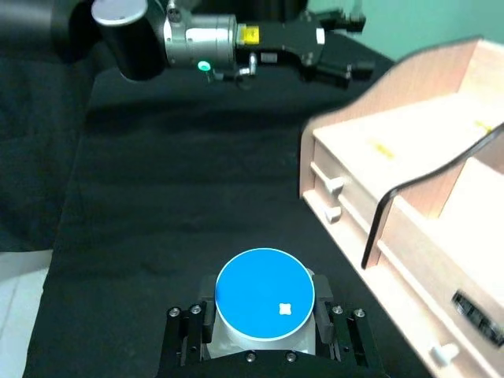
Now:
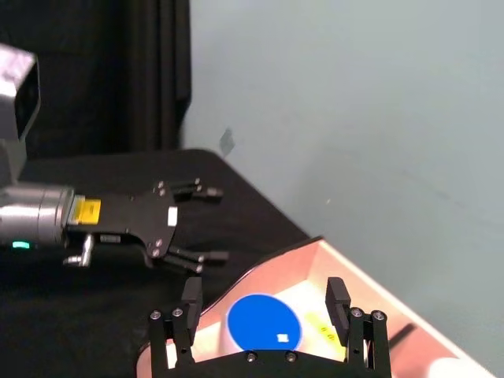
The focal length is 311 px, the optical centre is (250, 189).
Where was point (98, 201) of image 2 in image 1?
[257, 28]
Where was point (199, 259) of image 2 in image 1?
[348, 68]
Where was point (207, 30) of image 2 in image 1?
out of view
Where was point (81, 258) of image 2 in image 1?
[249, 69]
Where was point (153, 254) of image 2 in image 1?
[307, 63]
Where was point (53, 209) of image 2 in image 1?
[226, 30]
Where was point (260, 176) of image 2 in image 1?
[395, 43]
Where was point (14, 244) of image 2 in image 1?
[199, 64]
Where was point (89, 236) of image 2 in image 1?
[253, 54]
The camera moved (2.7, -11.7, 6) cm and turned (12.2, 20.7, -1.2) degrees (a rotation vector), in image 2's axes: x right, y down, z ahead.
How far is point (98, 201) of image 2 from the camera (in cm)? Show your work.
In image 1: (257, 28)
Lens distortion: small
Corrected for the turn = (257, 28) rotated by (-12.2, -20.7, 1.2) degrees = (147, 98)
Disparity in y = 98 - 201 = -103 px
Pixels from centre = 98 - 189 = -91 px
Depth = (focal length * move down - pixels from centre * move ahead) / disparity = (311 * (-11.7) - (-91) * 6) / (-103) = (-3638.7 - (-546)) / (-103) = -3092.7 / (-103) = 30.0 cm
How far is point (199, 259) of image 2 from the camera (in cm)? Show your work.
In image 1: (348, 68)
Lens distortion: small
Corrected for the turn = (348, 68) rotated by (-12.2, -20.7, 1.2) degrees = (232, 144)
Disparity in y = 144 - 259 = -115 px
Pixels from centre = 144 - 189 = -45 px
Depth = (focal length * move down - pixels from centre * move ahead) / disparity = (311 * (-11.7) - (-45) * 6) / (-115) = (-3638.7 - (-270)) / (-115) = -3368.7 / (-115) = 29.3 cm
